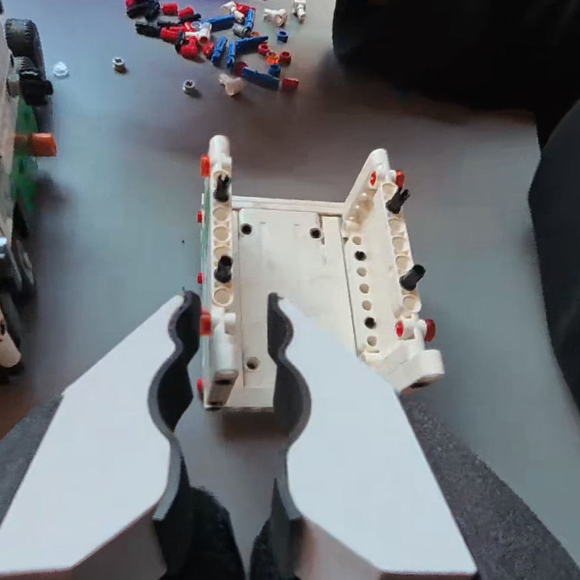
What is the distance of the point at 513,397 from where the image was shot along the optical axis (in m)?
0.211

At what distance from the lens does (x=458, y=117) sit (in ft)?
1.082

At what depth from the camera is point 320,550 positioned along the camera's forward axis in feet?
0.216

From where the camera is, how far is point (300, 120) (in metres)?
0.295

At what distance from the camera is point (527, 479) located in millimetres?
190

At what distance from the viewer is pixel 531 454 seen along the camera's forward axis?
19.6cm

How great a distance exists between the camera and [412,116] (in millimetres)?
321

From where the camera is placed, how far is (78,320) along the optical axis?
0.605ft

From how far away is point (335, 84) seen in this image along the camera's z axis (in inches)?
12.74
